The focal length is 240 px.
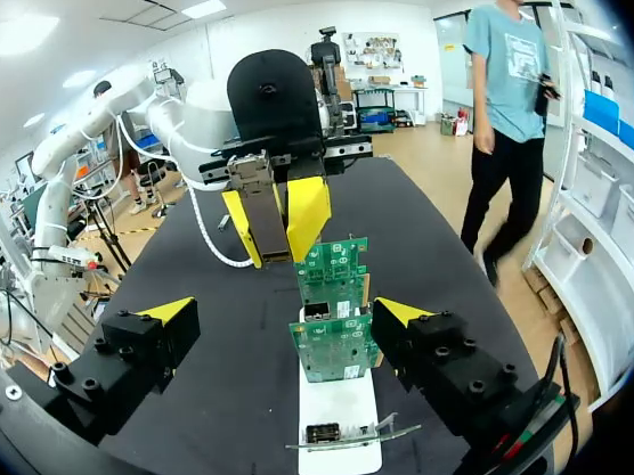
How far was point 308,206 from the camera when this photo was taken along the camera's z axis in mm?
108

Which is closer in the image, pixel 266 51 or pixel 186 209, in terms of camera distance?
pixel 266 51

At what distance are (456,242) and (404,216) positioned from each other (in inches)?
4.83

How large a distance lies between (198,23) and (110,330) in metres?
4.385

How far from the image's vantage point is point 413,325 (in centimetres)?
7.4

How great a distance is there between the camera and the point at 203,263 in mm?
418

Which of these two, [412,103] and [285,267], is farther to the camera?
[412,103]

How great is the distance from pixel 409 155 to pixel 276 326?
9.188 feet

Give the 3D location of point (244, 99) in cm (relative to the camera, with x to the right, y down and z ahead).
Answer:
(-5.3, -10.4, 15.4)

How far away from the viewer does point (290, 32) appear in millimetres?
2593

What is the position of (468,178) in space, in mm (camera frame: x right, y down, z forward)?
(1545, -557, 2039)

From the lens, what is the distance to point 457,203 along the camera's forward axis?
1737 millimetres

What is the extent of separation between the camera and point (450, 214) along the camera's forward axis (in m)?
1.630

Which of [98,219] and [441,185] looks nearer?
[98,219]

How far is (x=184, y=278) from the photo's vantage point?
388 millimetres

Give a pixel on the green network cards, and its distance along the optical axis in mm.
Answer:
(334, 345), 161 mm

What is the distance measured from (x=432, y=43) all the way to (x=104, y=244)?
228.21 inches

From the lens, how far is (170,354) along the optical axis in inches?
2.72
